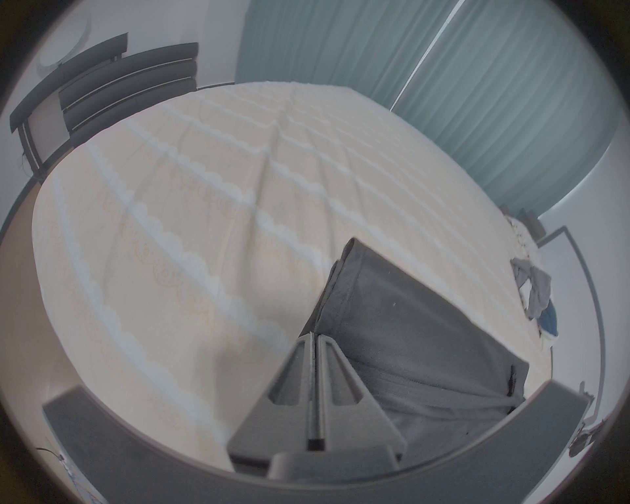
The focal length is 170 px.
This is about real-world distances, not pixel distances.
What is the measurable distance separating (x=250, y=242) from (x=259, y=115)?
288mm

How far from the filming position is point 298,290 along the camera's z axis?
0.13 meters

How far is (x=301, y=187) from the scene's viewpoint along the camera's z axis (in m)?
0.19

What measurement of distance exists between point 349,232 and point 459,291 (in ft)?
0.65

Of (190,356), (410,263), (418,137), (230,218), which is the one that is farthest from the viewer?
(418,137)

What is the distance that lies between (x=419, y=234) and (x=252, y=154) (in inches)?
10.20

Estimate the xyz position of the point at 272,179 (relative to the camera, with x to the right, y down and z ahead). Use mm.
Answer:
(-46, -81, 180)

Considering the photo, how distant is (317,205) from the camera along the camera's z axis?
0.18m

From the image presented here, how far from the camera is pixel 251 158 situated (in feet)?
0.62

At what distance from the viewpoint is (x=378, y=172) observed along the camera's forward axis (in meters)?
0.27

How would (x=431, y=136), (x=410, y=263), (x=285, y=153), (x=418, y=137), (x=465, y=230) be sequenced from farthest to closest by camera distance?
1. (x=431, y=136)
2. (x=418, y=137)
3. (x=465, y=230)
4. (x=285, y=153)
5. (x=410, y=263)

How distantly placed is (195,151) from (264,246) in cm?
16.5

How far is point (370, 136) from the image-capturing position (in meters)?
0.36

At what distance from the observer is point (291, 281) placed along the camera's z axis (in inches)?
5.30

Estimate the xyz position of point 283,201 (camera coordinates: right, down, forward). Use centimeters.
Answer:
(-3.1, -5.2, 17.0)

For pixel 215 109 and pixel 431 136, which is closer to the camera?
pixel 215 109

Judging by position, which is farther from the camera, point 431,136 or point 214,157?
point 431,136

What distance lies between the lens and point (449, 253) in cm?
23.7

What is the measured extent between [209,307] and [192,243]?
0.177ft

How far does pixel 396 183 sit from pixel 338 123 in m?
0.21

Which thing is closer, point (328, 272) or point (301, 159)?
point (328, 272)

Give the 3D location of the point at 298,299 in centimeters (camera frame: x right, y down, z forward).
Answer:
(-1.2, 3.7, 13.0)

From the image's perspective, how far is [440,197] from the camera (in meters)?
0.34
